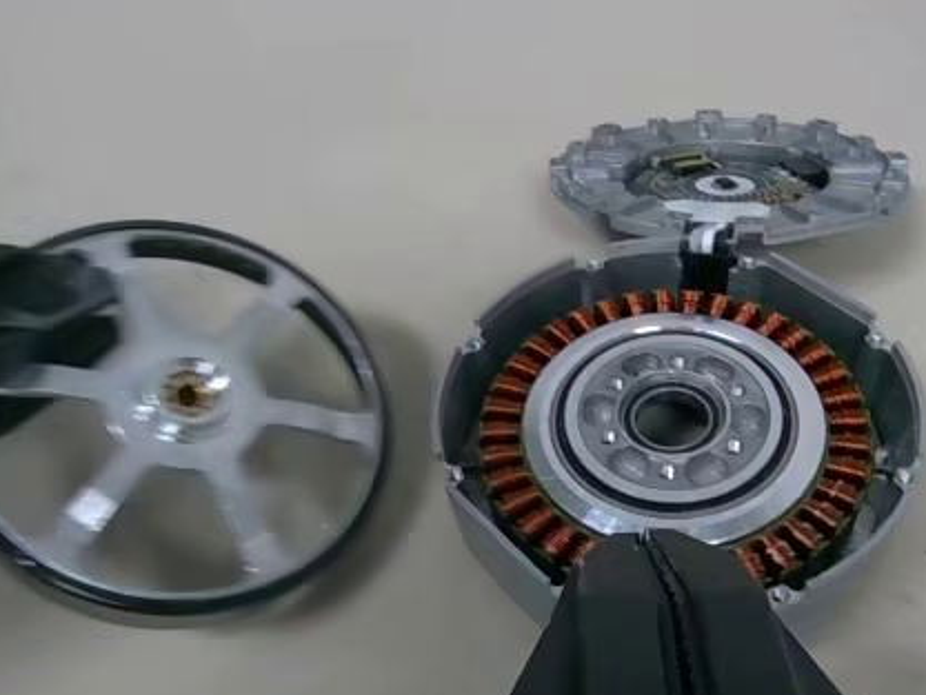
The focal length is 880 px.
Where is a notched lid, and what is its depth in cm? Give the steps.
Location: (729, 169)
Edges: (549, 165), (908, 190)
Apparent size = sqrt((908 - 549)**2 + (190 - 165)**2) = 360 px
Actual size ~ 8.8 cm
Depth = focal length * actual size / apparent size = 880 * 8.8 / 360 = 21.5 cm
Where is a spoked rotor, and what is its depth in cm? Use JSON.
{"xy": [169, 451], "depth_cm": 17.0}
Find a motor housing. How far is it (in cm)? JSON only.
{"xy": [682, 425], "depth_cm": 17.5}
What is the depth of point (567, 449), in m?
0.17
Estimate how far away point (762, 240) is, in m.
0.19
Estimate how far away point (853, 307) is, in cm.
17.8
